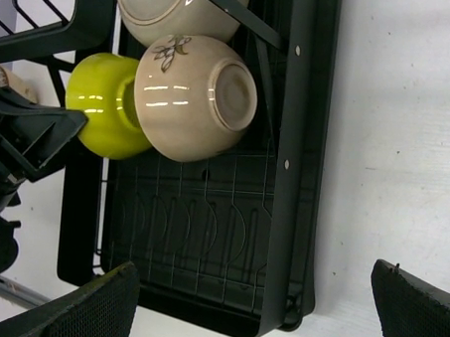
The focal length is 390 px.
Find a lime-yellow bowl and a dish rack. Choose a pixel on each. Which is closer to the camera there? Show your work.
Lime-yellow bowl: pixel (99, 89), depth: about 36.6 cm
Dish rack: pixel (217, 232), depth: about 43.7 cm
Depths: 36.6 < 43.7
Closer to the camera: lime-yellow bowl
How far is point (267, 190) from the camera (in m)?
0.402
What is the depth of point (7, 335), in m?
0.081
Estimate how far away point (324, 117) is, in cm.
35.9
